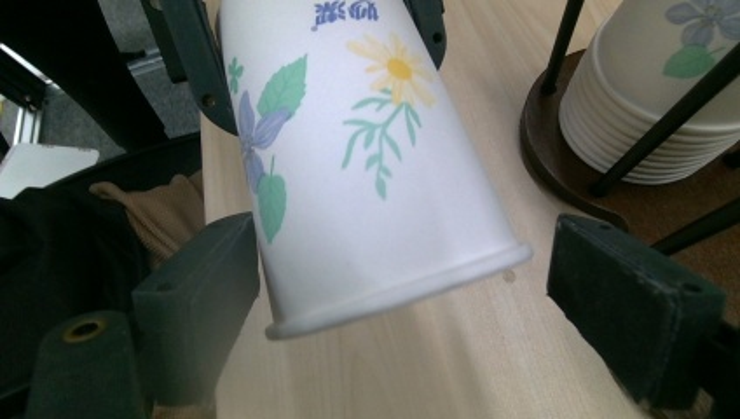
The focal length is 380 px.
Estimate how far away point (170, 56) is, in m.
0.086
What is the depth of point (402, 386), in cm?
16.9
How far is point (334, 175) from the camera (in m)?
0.061
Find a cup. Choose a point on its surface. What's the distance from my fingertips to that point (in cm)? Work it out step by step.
Where the fingertips would meet: pixel (398, 238), depth ≈ 11.2 cm
Cup: pixel (349, 166), depth ≈ 6.1 cm
Forward = object depth - fingertip depth = 6.1 - 11.2 = -5.1 cm
Right of the fingertips ≈ -1.2 cm
Down from the fingertips ≈ -1.5 cm
Distance = sqrt(forward^2 + right^2 + down^2) = sqrt((-5.1)^2 + (-1.2)^2 + (-1.5)^2) = 5.4 cm
